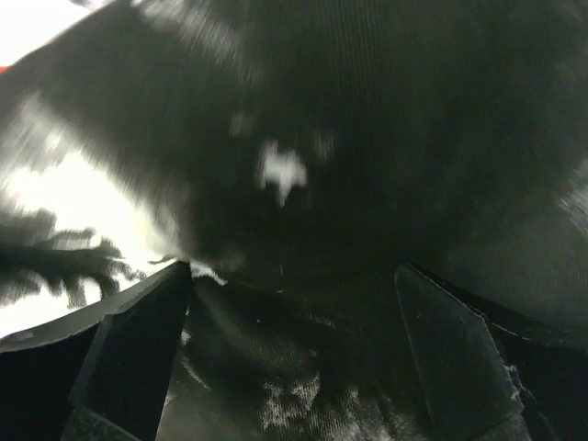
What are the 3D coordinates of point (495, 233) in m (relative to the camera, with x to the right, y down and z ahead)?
(0.079, 0.004, 0.142)

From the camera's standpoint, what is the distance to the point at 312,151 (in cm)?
13.6

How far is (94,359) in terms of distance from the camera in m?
0.079

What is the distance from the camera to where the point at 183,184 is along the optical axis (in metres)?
0.142

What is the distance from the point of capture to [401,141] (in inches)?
5.26

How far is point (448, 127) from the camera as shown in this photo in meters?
0.134

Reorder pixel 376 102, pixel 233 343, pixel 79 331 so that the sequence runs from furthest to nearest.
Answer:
1. pixel 233 343
2. pixel 376 102
3. pixel 79 331

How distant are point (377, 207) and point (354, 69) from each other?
5.2 cm

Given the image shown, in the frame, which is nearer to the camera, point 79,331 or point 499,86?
point 79,331

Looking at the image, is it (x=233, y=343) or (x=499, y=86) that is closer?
(x=499, y=86)

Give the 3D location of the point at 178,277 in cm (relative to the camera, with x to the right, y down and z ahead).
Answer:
(-4.5, 2.0, 13.5)

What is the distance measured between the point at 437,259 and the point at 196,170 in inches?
4.06

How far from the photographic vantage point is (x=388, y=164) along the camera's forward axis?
13.6 cm

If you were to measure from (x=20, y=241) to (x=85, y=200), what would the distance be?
0.113 ft

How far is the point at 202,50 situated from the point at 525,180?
0.133 m

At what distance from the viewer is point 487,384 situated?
0.079 meters

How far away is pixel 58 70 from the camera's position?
0.450ft

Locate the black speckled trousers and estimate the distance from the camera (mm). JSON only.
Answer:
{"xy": [367, 129], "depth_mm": 133}
